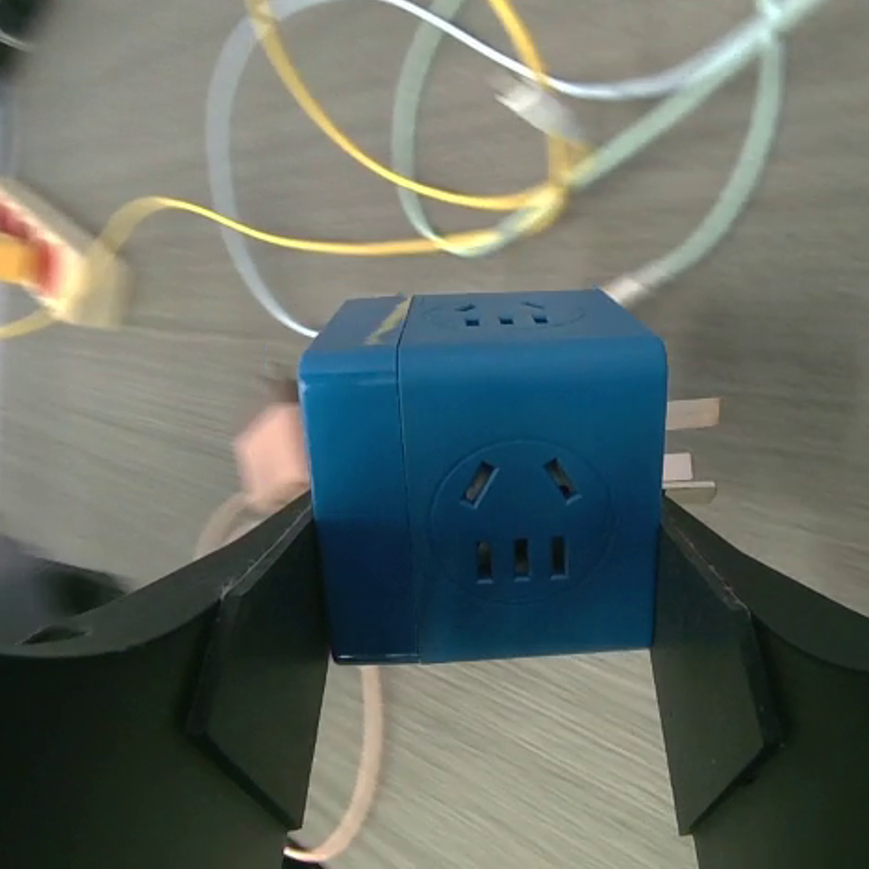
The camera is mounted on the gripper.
Input: the blue cube socket at (486,428), width
No need to be exact.
Output: roughly 0.06 metres
Input: Work out how far the cream power strip at (82,295) is from the camera's viewpoint. No need to be exact.
Output: roughly 0.44 metres
Input: Camera-to-blue cube socket at (486,428) range? No need to be exact.
Output: roughly 0.11 metres
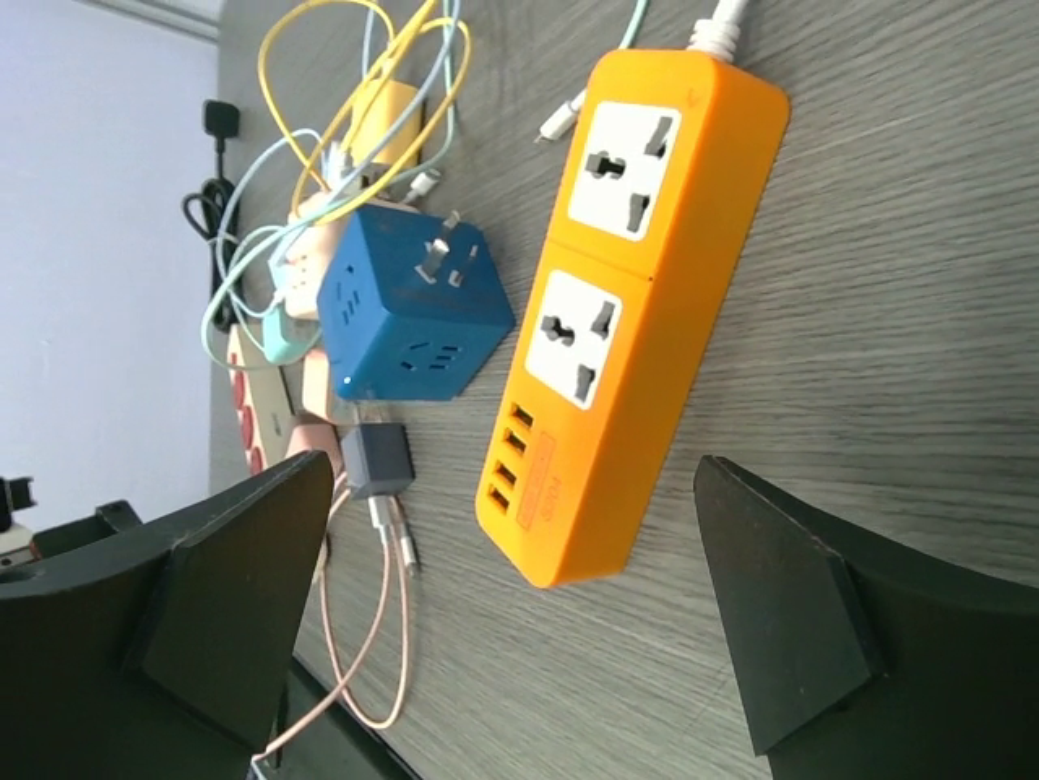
Input: the orange socket strip at (679,130), width
No need to be exact.
Output: roughly 0.06 metres
Input: Work out how far the orange socket strip at (679,130) is from the camera's viewpoint. No need to be exact.
Output: roughly 0.16 metres
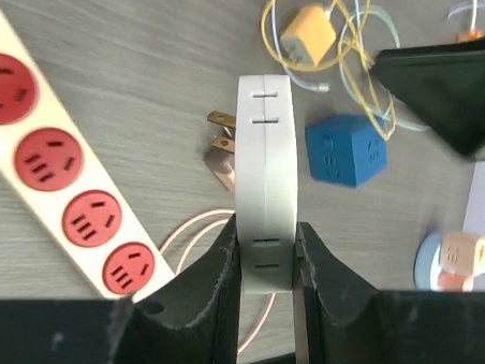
Input: the blue box at (347,150), width
No need to be exact.
Output: roughly 0.08 metres
Input: Work out how far the blue box at (347,150) is from the camera's viewpoint. No need to be exact.
Output: roughly 0.41 metres
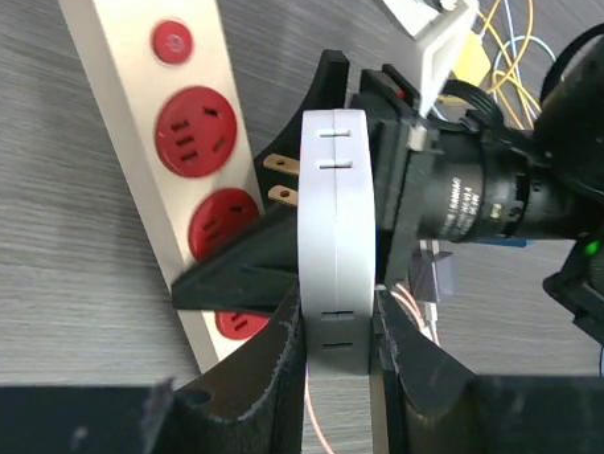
Input: Work out how far the cream plastic power strip at (139,7) is from the camera's viewpoint. No need to be exact.
Output: roughly 0.17 metres
